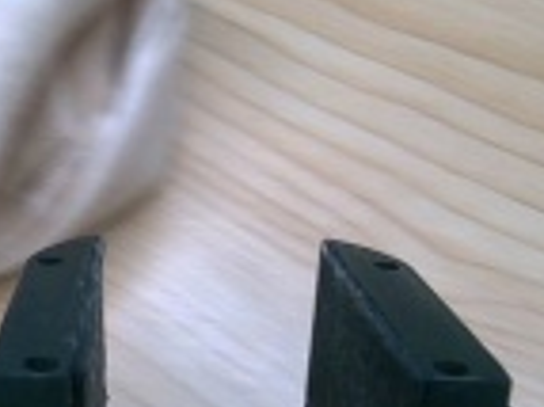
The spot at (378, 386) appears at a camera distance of 81mm.
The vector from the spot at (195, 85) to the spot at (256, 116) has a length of 15mm.
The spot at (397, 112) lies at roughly 176mm from the camera.
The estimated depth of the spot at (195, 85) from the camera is 177mm.
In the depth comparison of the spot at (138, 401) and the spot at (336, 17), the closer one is the spot at (138, 401).
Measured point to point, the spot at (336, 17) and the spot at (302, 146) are 41mm apart.
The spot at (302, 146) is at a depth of 168mm.
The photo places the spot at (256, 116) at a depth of 172mm.
